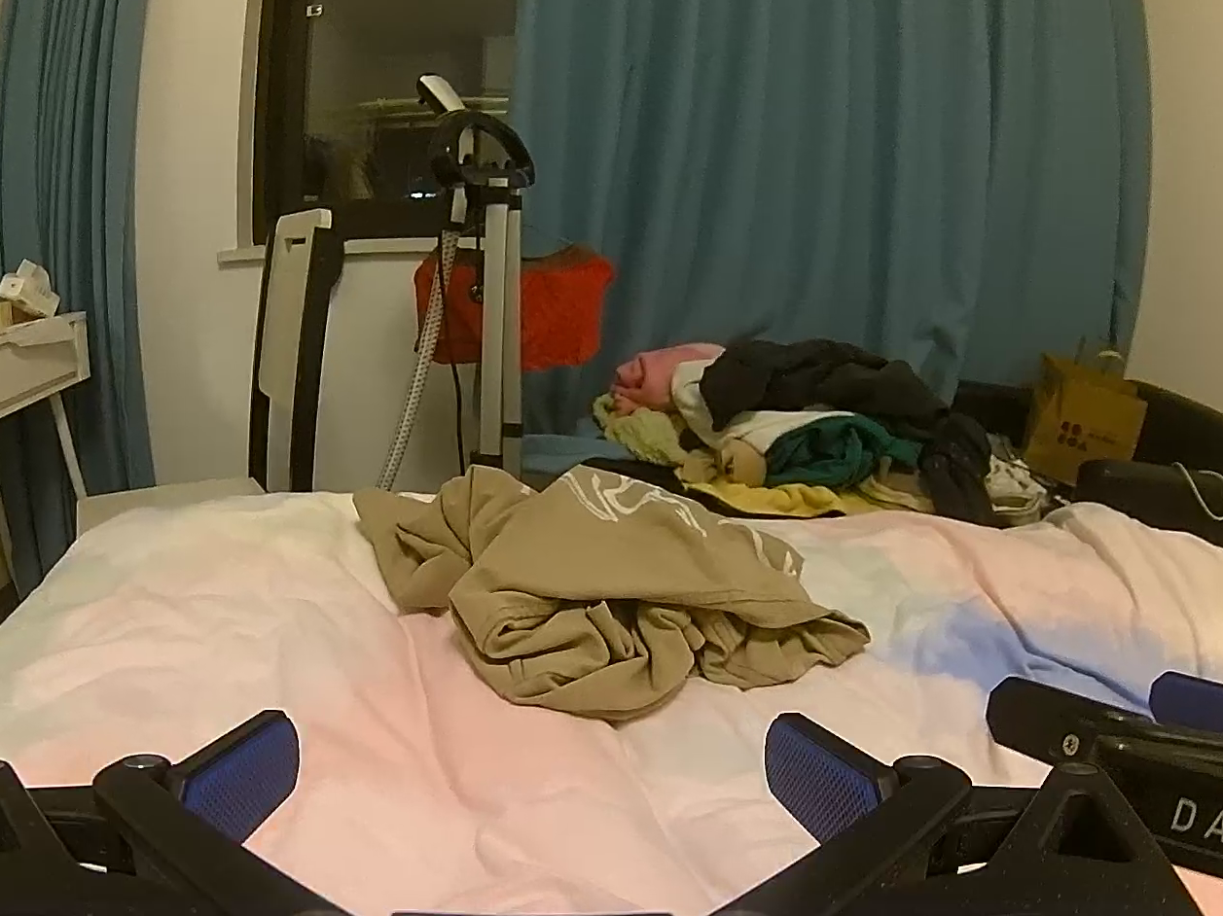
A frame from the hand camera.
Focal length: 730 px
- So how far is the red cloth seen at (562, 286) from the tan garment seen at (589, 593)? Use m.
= 0.878
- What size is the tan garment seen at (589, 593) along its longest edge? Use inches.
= 13.9
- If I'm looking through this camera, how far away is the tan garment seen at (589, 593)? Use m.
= 0.414
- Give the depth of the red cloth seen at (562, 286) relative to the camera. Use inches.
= 45.7
